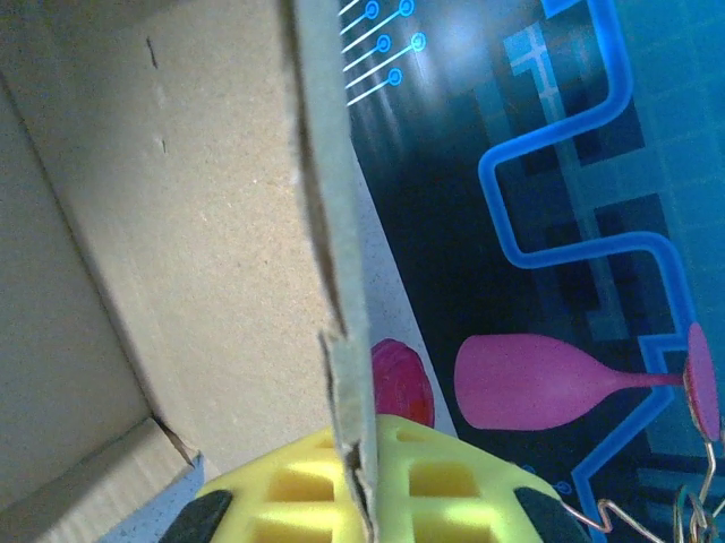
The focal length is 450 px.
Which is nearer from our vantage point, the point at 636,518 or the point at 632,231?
the point at 632,231

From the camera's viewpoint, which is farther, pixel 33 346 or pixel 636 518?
pixel 636 518

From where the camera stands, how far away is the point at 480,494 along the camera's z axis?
0.206ft

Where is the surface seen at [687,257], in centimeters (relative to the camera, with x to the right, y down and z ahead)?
(27.9, -1.6, 37.9)

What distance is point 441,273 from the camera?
1.747 ft

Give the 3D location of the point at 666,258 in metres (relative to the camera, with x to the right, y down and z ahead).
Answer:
(0.268, -0.016, 0.389)

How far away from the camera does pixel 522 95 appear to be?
414 mm

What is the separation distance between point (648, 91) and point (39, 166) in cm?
43.8

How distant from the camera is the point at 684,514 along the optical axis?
455mm

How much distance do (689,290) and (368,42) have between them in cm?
40.3

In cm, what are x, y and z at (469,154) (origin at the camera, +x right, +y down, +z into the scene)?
(11.0, -12.8, 46.3)

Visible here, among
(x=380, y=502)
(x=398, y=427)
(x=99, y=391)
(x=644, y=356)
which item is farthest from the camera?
(x=644, y=356)

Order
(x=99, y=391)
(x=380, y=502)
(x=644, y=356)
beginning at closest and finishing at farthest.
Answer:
(x=380, y=502), (x=99, y=391), (x=644, y=356)

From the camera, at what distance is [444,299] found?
542 mm

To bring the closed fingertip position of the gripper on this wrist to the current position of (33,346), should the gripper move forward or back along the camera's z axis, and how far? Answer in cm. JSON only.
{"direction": "forward", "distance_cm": 15.6}

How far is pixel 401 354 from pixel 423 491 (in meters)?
0.309

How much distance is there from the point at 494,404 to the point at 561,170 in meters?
0.227

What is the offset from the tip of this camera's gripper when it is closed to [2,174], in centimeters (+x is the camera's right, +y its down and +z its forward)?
(-19.1, -8.8, 13.7)

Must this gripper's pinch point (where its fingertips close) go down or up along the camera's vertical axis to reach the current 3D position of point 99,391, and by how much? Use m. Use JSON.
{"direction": "down", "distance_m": 0.039}

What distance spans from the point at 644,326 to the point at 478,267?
170mm

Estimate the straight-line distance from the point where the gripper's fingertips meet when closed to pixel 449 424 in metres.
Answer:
0.539

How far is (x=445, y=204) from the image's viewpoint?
1.635 ft

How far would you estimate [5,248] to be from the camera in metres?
0.233

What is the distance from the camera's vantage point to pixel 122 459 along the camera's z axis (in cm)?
27.5

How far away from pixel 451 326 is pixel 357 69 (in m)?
0.324

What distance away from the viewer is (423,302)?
564mm
